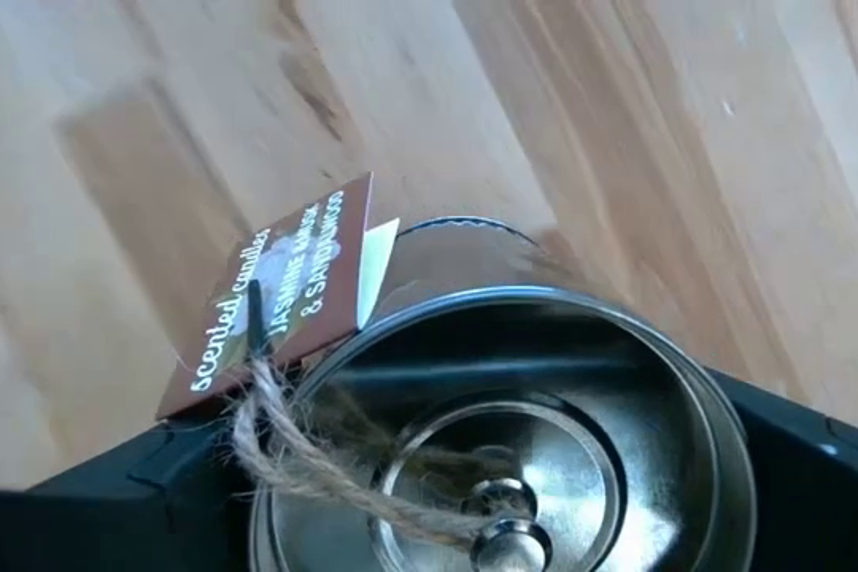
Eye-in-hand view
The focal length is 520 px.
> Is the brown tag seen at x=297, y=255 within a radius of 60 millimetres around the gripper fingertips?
yes
